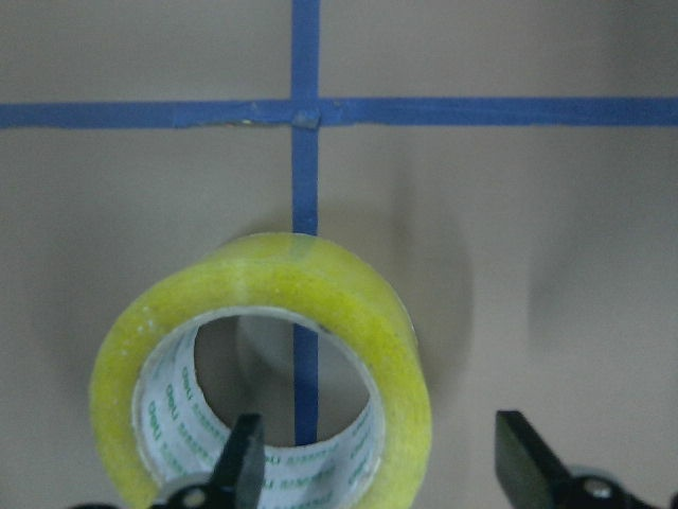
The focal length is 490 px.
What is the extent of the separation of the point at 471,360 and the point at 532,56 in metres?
0.116

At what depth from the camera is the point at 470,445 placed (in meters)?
0.206

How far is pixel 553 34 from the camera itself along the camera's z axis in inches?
6.74

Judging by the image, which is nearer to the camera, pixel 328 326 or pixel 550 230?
pixel 328 326

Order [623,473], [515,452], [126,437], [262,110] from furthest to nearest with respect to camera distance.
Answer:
1. [623,473]
2. [262,110]
3. [126,437]
4. [515,452]

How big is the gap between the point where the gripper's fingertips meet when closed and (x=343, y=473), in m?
0.029

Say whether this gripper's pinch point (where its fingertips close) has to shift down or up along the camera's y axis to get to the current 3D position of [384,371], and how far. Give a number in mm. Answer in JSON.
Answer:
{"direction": "up", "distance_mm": 23}

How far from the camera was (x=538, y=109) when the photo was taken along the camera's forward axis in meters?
0.177

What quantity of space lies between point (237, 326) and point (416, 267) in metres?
0.077

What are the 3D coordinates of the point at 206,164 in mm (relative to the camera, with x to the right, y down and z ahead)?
(-52, -35, 190)

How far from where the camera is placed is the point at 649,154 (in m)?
0.177

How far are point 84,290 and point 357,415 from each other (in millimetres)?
126

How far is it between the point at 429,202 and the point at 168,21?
11.7 centimetres

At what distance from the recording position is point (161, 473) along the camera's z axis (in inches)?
6.53

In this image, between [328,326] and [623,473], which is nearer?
[328,326]

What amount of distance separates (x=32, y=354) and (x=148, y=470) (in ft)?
0.296

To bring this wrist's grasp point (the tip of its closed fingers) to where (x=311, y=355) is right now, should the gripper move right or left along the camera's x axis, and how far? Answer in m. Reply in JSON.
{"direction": "left", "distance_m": 0.024}

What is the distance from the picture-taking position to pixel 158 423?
0.171 meters

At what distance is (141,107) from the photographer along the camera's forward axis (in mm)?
187

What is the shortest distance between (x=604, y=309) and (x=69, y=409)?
0.229 meters

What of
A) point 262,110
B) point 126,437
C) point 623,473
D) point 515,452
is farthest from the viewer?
point 623,473

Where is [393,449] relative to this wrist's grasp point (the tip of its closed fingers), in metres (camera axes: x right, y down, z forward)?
(0.005, 0.003, -0.006)

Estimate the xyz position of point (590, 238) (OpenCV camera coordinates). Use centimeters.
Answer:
(9.4, -0.7, 18.5)

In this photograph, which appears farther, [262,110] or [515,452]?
[262,110]

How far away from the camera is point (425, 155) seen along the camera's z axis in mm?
183

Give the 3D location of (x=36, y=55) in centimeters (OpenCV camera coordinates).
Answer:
(-11.5, -7.6, 18.5)

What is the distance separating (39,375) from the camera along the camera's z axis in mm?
215
